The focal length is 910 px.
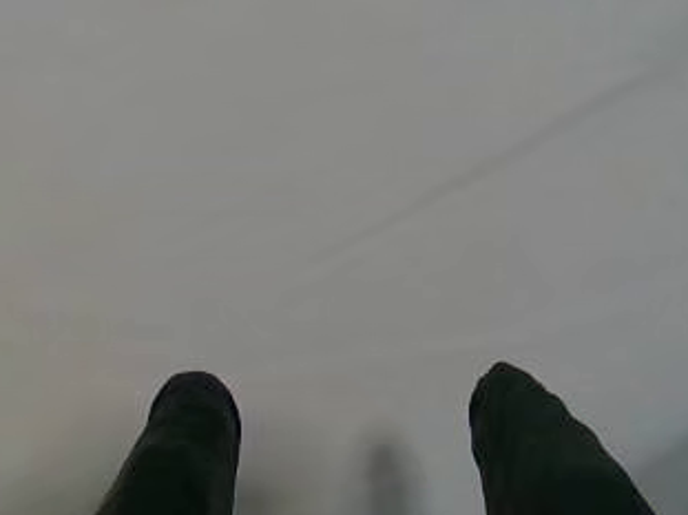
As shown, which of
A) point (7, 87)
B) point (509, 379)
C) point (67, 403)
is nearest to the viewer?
point (509, 379)

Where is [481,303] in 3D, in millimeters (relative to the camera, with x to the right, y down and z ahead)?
(28, 10, 189)

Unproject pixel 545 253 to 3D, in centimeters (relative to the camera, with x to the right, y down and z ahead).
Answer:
(4.3, -0.1, 19.5)

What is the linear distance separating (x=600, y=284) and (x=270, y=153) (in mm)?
76

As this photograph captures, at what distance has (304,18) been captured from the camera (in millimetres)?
212

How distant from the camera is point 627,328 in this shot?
19.1cm

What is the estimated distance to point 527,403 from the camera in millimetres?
94

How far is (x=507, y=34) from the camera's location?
21.6cm

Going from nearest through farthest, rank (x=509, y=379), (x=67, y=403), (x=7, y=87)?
(x=509, y=379)
(x=67, y=403)
(x=7, y=87)

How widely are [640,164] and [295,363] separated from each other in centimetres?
9.1

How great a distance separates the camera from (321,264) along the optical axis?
0.618 ft

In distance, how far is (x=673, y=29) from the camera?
221 mm

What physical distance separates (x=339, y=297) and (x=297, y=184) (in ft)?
0.09

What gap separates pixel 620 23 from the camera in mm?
220

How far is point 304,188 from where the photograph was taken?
19.4 centimetres

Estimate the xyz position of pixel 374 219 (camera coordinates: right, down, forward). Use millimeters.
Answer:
(6, -8, 193)

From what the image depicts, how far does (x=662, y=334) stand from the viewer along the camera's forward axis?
0.629ft

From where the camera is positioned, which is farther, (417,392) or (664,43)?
(664,43)

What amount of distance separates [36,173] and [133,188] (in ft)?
0.07

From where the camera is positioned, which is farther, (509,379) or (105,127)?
(105,127)

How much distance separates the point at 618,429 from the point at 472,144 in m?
0.07

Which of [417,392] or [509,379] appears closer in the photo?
[509,379]
